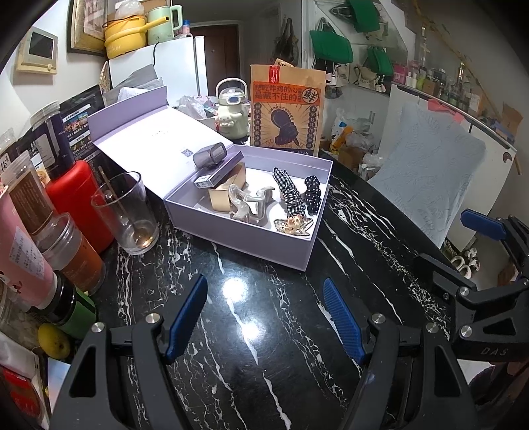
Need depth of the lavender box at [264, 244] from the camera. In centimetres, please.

25.5 centimetres

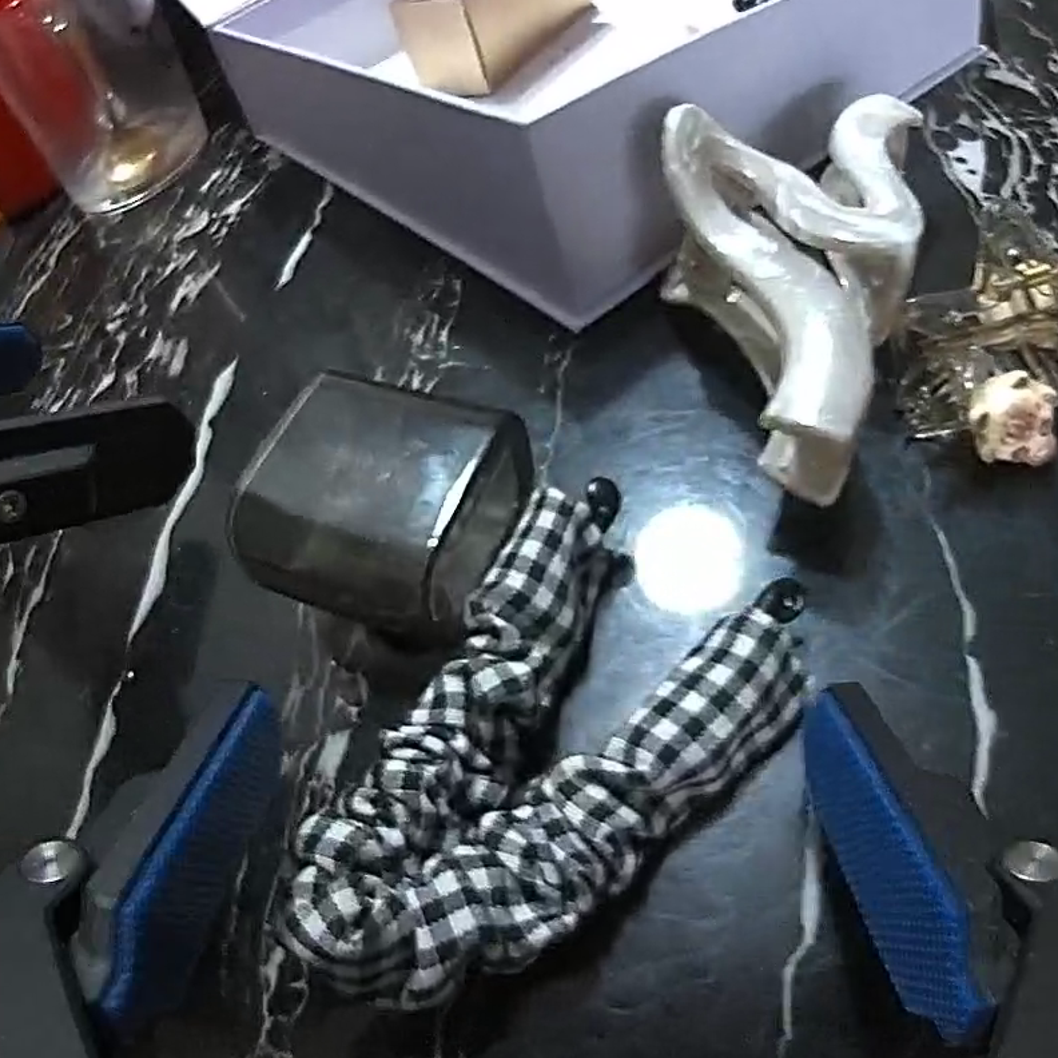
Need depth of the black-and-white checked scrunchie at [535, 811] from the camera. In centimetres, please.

11.6 centimetres

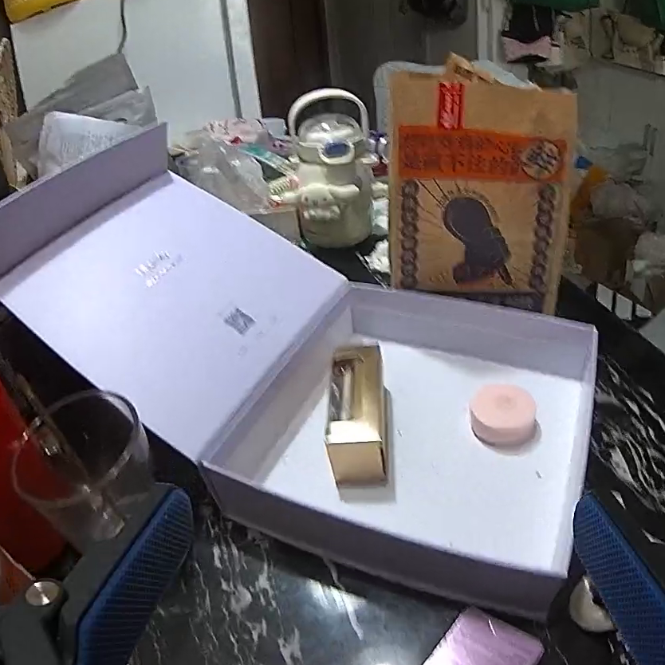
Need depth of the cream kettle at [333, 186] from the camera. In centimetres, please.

54.0 centimetres

